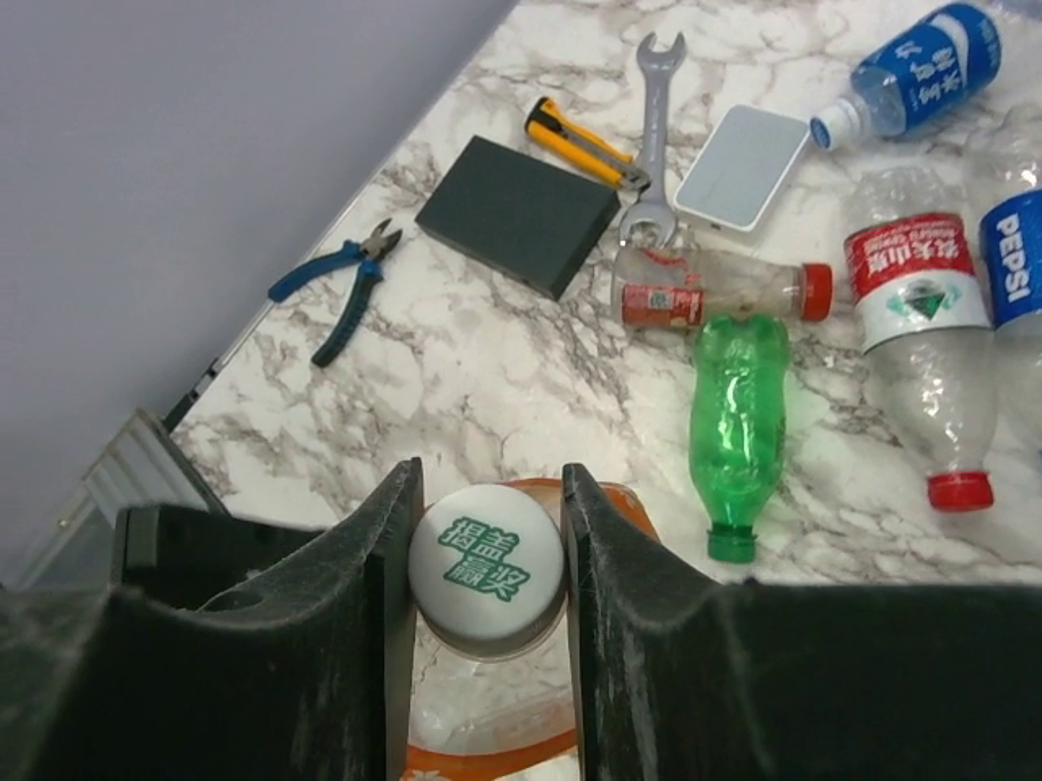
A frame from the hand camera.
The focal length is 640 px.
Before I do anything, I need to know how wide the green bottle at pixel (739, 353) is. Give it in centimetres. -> 5.7 centimetres.
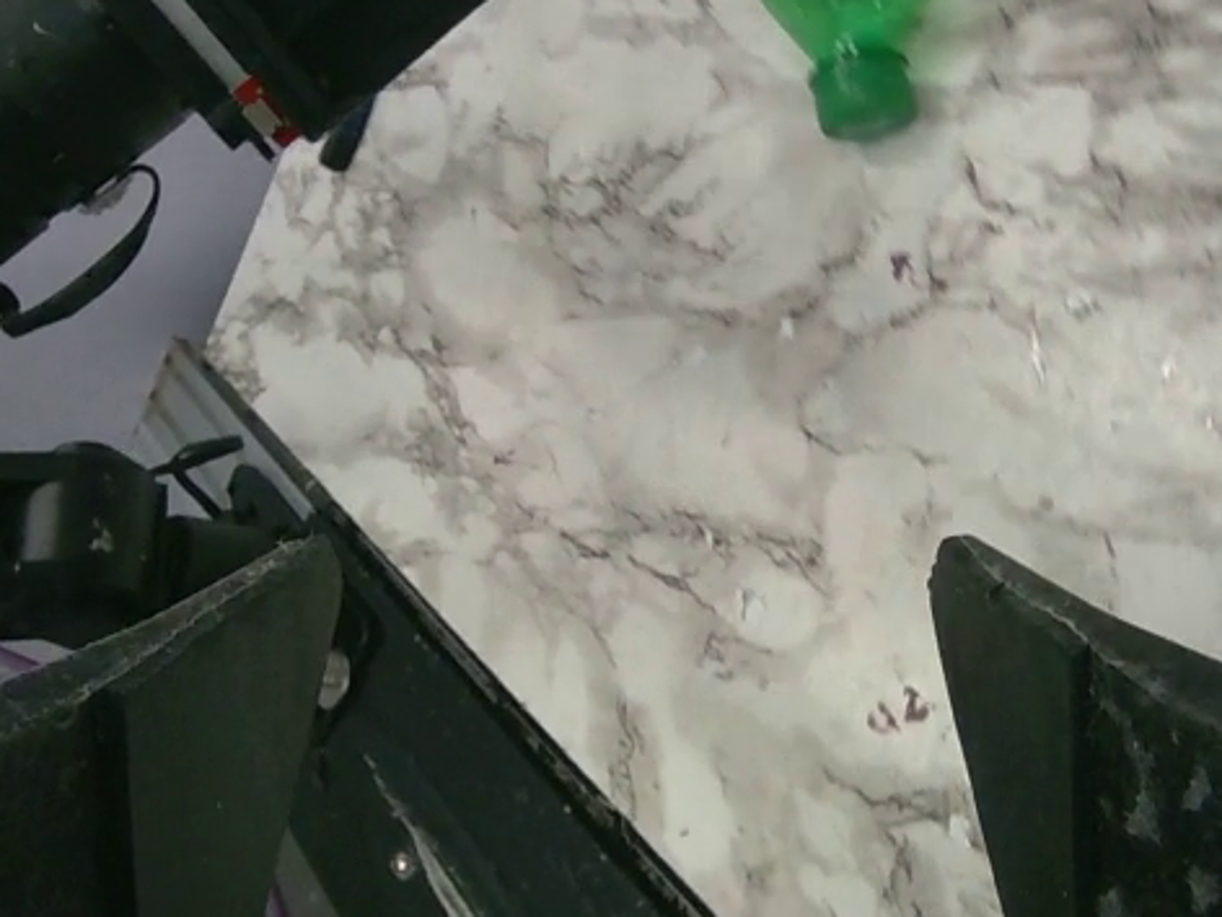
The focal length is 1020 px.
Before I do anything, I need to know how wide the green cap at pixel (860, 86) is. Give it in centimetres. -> 3.0 centimetres.
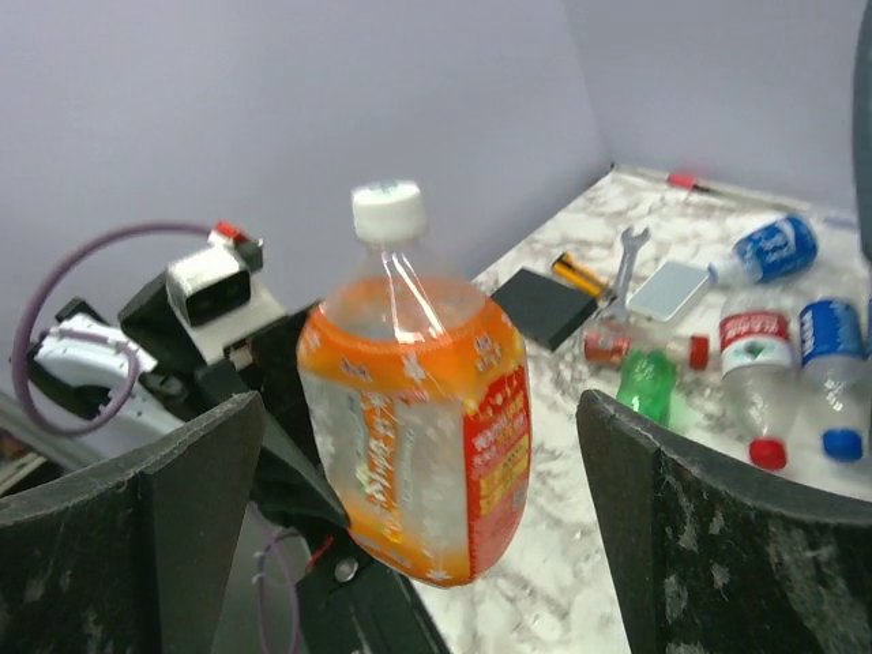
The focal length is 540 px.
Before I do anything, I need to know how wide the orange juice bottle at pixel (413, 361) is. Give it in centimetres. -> 10.8 centimetres.
